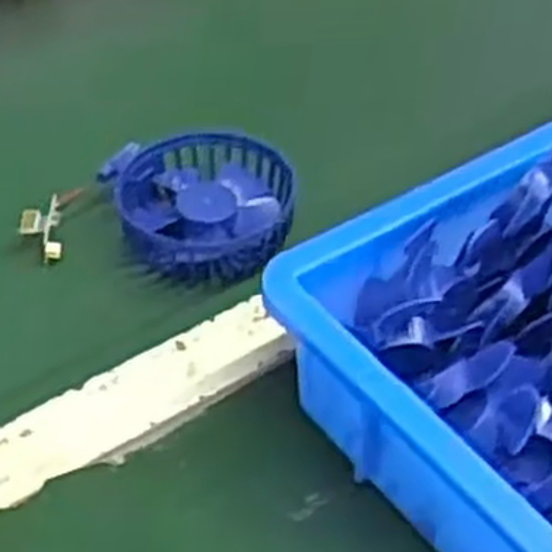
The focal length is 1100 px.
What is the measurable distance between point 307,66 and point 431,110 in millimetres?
84

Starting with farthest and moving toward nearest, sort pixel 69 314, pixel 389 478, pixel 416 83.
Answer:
pixel 416 83
pixel 69 314
pixel 389 478

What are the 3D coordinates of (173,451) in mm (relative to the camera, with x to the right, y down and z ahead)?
(-45, 77, 478)

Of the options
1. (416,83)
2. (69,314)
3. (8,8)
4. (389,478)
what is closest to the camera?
(389,478)

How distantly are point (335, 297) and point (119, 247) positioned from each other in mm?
141

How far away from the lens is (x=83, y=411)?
0.475 meters

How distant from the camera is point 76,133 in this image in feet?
2.080

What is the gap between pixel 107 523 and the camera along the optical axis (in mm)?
441

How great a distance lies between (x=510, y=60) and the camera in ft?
2.168

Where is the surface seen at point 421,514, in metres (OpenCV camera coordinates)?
(0.057, 0.094, 0.431)

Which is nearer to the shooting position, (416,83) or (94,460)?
(94,460)

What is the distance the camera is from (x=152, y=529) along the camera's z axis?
44.3cm

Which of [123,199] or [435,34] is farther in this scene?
[435,34]

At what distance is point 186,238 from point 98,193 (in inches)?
2.15

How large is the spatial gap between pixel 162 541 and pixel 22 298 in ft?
0.581

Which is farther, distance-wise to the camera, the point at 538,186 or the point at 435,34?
the point at 435,34

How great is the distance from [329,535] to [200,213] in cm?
18.5

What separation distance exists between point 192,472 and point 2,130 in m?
0.269

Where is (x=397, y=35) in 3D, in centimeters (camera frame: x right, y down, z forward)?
(7.3, -14.3, 68.4)

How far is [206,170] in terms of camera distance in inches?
22.46

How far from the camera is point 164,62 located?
0.673 meters

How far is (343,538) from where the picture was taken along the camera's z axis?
0.444 m

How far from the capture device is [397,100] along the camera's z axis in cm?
63.3
